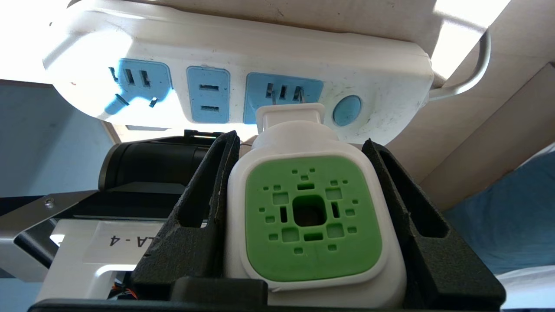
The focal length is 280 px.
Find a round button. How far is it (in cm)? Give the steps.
Pixel: (347, 110)
Endpoints: (336, 124), (358, 96)
Span in the image = √((358 − 336)² + (124 − 96)²) = 36 px
True span ≈ 2.3 cm
Depth = focal length × true span ÷ span in the image = 280 × 2.3 ÷ 36 = 17.9 cm
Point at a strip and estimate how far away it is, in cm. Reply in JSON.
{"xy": [233, 64], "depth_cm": 15.3}
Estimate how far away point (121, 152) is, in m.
0.40
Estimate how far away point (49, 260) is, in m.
0.34
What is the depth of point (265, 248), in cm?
8.3
